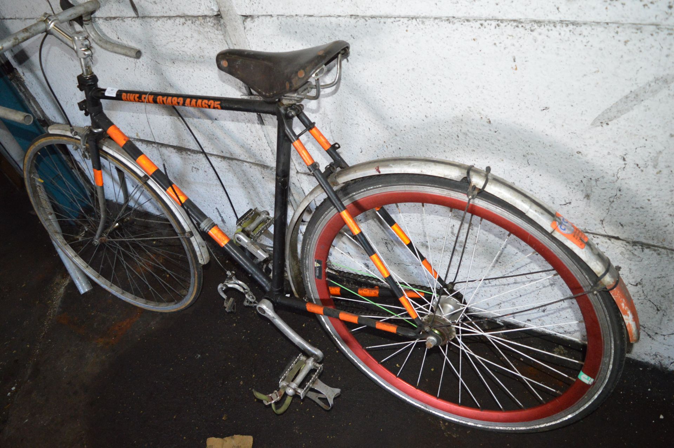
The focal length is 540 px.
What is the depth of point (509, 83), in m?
1.246
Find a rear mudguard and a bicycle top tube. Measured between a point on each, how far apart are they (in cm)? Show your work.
Rear mudguard: at (496, 190), depth ≈ 121.7 cm
Bicycle top tube: at (186, 100), depth ≈ 144.2 cm
Difference across the image ≈ 79.5 cm
Depth difference = 144.2 − 121.7 = 22.5 cm
Straight-line distance = √(difference across the image² + depth difference²) = √(79.5² + 22.5²) = 82.6 cm
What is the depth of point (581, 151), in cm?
128.0
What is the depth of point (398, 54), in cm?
131.7
